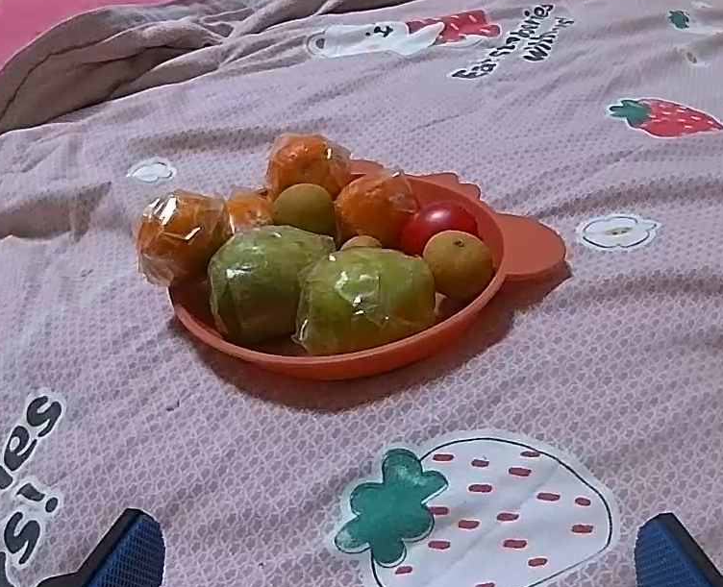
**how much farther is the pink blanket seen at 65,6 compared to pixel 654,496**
36.7 cm

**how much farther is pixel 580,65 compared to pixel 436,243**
17.5 cm

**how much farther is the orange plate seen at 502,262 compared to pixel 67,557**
4.4 cm

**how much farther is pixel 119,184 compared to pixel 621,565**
18.0 cm

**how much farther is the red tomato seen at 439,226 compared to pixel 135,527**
14.5 cm

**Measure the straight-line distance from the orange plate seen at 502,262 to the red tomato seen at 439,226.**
3.8 cm

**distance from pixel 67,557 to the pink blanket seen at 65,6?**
56.8 cm

